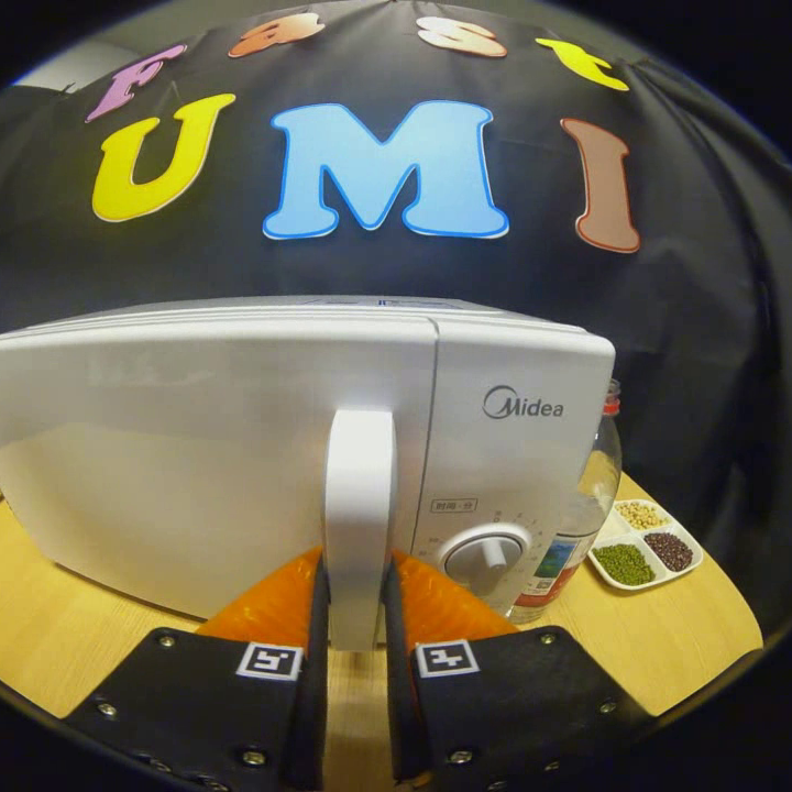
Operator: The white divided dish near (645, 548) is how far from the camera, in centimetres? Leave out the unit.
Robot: 24.4
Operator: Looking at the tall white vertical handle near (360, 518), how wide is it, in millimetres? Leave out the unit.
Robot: 19
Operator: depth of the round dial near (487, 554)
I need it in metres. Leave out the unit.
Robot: 0.128
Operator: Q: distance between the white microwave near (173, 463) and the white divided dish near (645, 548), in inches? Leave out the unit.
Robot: 15.5
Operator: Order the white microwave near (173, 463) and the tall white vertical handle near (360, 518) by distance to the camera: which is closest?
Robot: tall white vertical handle
